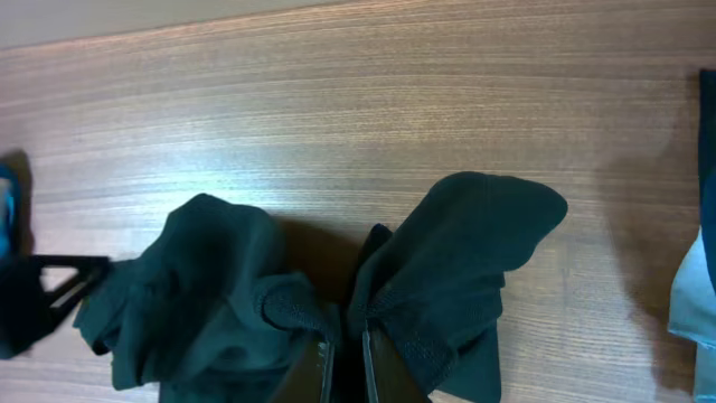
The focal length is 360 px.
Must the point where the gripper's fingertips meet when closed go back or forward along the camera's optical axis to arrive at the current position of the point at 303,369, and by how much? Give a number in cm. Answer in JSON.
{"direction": "back", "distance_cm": 3.1}

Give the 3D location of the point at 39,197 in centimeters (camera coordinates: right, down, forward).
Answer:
(-43.4, -0.4, 49.5)

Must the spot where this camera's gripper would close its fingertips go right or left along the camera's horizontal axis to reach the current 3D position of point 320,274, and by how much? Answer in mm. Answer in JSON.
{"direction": "left", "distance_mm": 36}

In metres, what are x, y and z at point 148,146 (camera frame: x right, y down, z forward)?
(-0.267, -0.071, 0.468)

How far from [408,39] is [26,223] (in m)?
0.560

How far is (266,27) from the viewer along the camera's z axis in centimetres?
45.8

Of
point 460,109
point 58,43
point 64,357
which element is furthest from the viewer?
point 58,43

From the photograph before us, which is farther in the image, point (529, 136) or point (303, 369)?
point (529, 136)

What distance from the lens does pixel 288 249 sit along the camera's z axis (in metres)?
0.397

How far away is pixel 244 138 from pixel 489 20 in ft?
1.008

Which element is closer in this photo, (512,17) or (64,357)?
(512,17)

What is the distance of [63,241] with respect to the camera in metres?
0.472

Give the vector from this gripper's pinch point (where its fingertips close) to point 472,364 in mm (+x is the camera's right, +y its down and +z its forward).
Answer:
(104, 109, 222)

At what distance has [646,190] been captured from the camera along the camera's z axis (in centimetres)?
32.8

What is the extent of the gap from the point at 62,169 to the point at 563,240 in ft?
2.045

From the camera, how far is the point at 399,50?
0.409 meters

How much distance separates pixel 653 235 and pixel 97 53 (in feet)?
2.337

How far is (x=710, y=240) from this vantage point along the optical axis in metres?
0.261

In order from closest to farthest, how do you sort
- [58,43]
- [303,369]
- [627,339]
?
[303,369]
[627,339]
[58,43]

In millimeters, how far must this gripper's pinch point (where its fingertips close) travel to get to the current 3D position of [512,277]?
289

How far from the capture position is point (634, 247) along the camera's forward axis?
0.322 metres

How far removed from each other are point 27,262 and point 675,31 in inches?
23.44

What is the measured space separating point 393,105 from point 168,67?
12.35 inches

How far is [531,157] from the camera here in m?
0.356

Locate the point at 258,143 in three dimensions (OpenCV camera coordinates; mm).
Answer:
(-113, -67, 430)

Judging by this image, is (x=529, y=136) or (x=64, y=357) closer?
(x=529, y=136)

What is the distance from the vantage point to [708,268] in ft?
0.867
